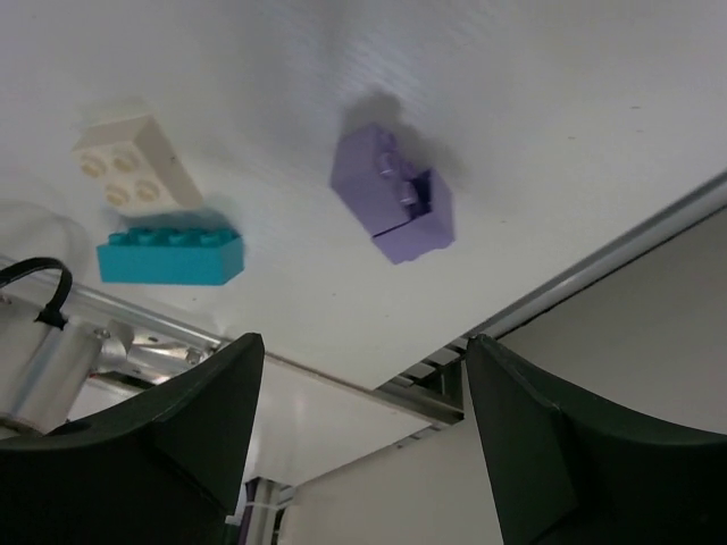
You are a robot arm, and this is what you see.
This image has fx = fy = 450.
How far away from the fingertips is the purple lego located at <400, 204>? Reply in plain English.
Answer:
The distance separating the purple lego located at <400, 204> from the fingertips is 6.1 cm.
Depth reading at the cyan lego located at <138, 256>? Reply in plain English.
Answer:
By my estimate, the cyan lego located at <138, 256> is 21.7 cm from the camera.
For the next grasp on the cyan lego located at <138, 256>, shift left or shift right? Reply in plain English.
Answer:
Relative to the gripper, the cyan lego located at <138, 256> is on the left.
